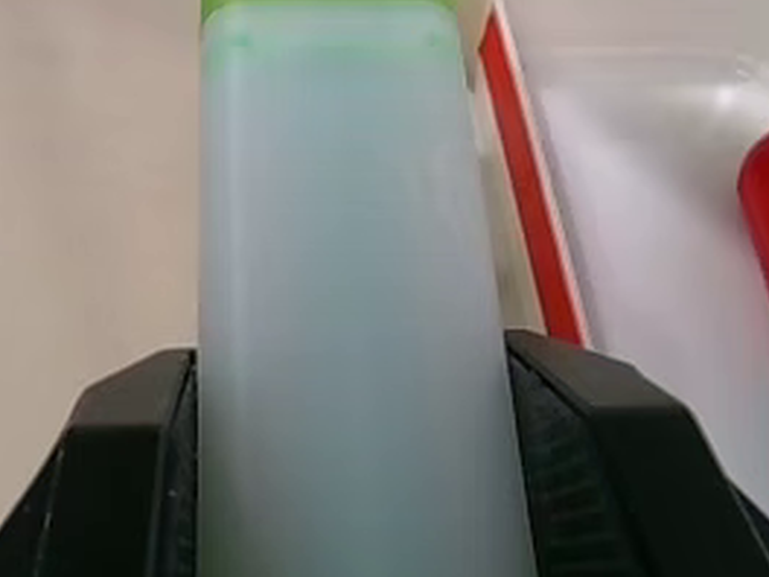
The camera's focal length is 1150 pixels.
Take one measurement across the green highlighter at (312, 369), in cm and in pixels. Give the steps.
Actual span: about 2.4 cm
Edge pixels: (199, 373), (504, 363)
Span in pixels = sqrt((504 - 199)^2 + (373 - 363)^2) = 305 px
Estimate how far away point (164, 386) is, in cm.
8.6
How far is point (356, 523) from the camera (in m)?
0.083
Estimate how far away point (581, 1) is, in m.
0.172
